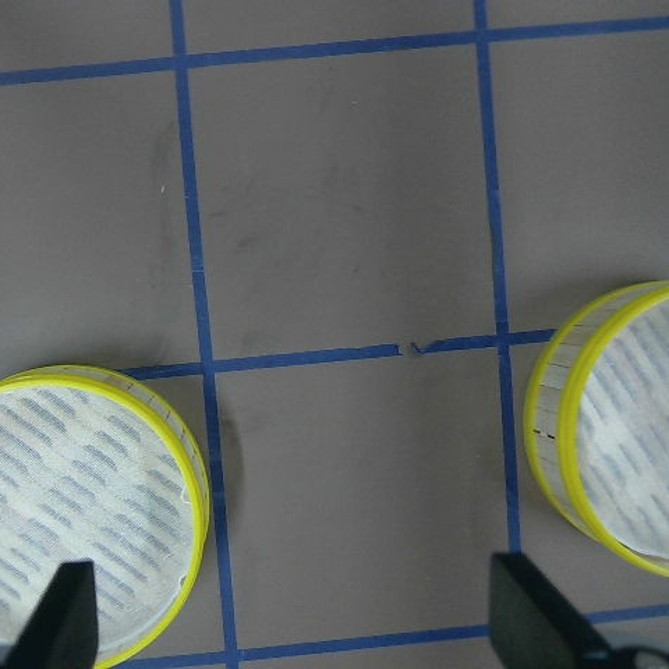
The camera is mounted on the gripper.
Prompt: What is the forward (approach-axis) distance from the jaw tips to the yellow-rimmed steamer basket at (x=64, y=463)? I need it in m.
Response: 0.329

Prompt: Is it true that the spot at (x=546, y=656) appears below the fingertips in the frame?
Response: yes

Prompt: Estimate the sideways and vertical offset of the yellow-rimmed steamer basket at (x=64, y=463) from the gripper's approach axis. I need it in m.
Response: 0.148 left, 0.071 down

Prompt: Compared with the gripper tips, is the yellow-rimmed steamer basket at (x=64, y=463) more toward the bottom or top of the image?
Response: top

